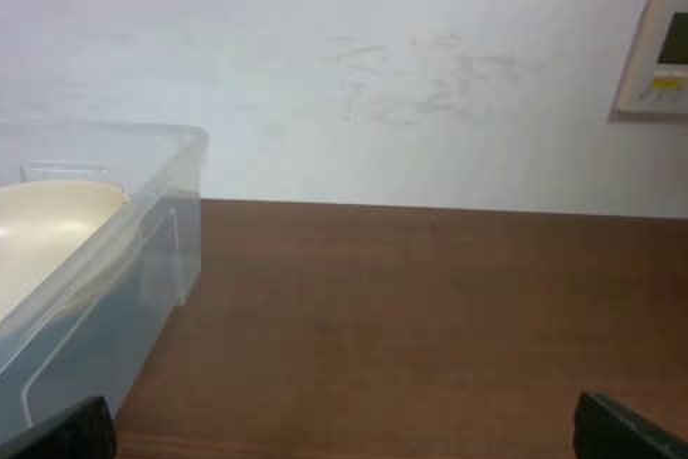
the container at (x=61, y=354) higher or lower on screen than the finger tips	higher
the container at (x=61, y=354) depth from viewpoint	218 millimeters
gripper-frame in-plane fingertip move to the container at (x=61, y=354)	130 millimeters left and 64 millimeters down
